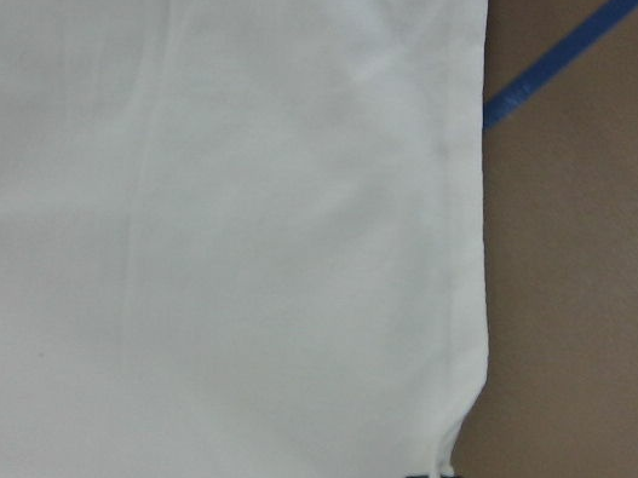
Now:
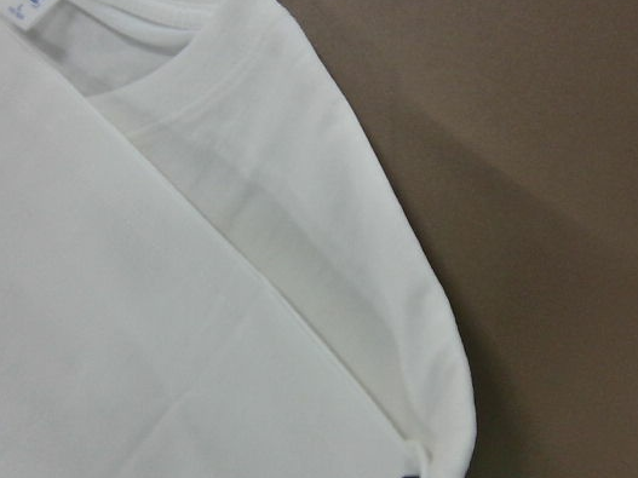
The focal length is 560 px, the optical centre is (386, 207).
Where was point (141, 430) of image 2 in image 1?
out of view
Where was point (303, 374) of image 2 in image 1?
out of view
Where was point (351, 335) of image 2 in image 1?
out of view
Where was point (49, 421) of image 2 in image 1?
out of view
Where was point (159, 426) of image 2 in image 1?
out of view
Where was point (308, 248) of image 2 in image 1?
out of view
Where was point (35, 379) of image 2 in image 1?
out of view
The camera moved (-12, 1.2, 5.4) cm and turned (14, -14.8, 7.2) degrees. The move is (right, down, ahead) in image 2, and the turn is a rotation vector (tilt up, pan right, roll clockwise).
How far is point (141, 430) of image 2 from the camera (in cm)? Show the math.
Match in image 1: out of view, so can't triangulate
Depth ≈ 21.2 cm
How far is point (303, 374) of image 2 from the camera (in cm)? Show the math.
Match in image 1: out of view, so can't triangulate
Depth ≈ 20.3 cm
